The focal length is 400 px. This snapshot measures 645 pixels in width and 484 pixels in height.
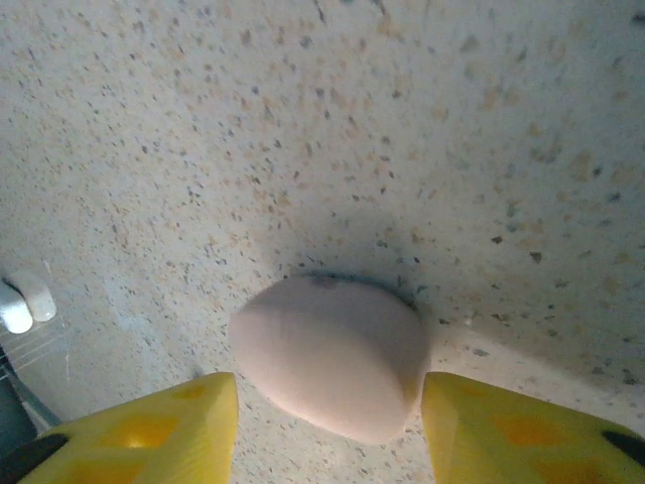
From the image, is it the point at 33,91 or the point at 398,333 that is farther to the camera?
the point at 33,91

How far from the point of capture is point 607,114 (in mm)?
67

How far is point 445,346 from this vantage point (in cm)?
10.7

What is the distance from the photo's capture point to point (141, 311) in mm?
218

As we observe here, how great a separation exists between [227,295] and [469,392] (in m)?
0.11

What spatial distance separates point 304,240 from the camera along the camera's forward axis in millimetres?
122

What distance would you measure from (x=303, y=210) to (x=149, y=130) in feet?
0.24

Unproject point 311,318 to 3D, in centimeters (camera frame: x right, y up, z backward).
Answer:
(-0.3, -1.8, -10.0)

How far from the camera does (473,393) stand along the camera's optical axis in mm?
77

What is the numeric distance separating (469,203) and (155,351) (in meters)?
0.21

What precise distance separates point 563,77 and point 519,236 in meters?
0.03

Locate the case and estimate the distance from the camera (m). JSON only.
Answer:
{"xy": [328, 355], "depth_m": 0.097}

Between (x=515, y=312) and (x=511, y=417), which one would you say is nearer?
(x=511, y=417)

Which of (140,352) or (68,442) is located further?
(140,352)

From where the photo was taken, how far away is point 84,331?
0.984 feet

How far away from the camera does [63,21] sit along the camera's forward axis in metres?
0.15

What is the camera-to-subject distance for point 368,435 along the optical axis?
0.328 feet

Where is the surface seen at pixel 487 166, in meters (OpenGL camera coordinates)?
(0.034, 0.017, -0.082)
